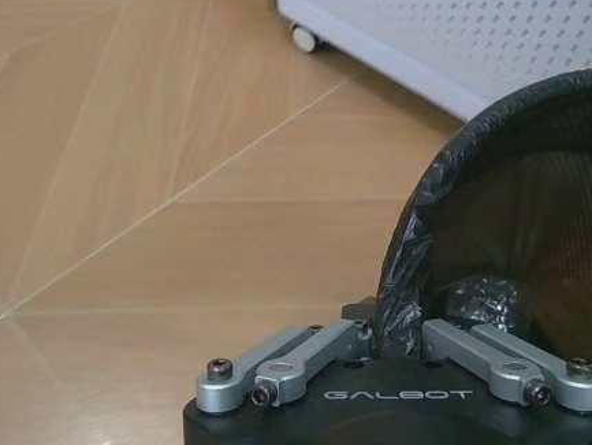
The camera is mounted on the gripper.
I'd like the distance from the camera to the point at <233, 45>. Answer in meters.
I'd say 0.879 meters.
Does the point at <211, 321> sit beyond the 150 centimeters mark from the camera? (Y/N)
N
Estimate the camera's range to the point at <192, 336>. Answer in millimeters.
582 millimeters, roughly.
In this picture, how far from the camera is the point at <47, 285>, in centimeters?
Roughly 62.6 centimeters from the viewpoint.
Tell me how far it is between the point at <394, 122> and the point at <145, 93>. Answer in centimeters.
My estimate is 37.0 centimeters.
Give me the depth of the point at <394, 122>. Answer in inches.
I'd say 29.8 inches.
